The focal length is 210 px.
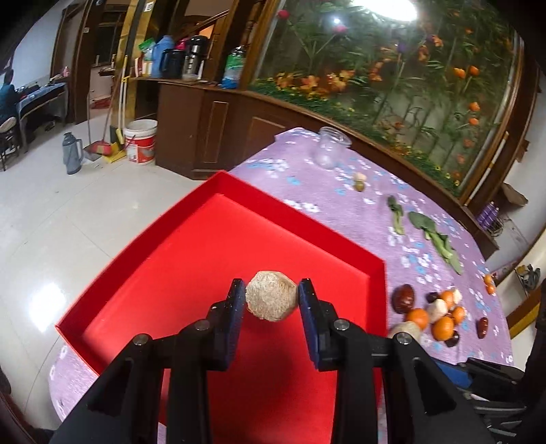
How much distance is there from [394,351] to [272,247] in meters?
0.180

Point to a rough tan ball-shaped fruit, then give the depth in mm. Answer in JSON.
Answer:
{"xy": [270, 295], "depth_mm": 116}

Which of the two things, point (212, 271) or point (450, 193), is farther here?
point (450, 193)

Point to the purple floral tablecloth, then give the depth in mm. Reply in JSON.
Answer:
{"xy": [324, 205], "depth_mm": 350}

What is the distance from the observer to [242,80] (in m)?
1.129

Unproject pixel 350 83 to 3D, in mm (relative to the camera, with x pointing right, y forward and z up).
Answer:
(488, 1004, 910)

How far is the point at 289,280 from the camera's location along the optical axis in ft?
0.404

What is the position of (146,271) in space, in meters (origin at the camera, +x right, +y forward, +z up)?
(-0.109, 0.157, -0.036)

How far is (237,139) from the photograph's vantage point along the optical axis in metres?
1.399

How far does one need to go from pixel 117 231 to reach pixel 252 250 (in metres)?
1.189

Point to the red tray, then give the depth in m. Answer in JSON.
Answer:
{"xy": [143, 260], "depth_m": 0.159}

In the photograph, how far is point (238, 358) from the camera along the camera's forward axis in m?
0.139

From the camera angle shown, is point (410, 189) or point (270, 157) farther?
point (410, 189)

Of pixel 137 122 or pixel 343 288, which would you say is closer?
pixel 343 288

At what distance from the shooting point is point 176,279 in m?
0.164

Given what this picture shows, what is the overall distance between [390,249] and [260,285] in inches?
11.31

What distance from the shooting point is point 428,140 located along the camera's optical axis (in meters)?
1.060

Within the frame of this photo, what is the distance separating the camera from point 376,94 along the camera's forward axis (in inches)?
39.51

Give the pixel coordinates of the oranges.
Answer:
[444,328]

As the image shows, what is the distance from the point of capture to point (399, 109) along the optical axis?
101.1 centimetres

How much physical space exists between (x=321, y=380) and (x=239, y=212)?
201mm

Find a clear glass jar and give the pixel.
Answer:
(329, 150)
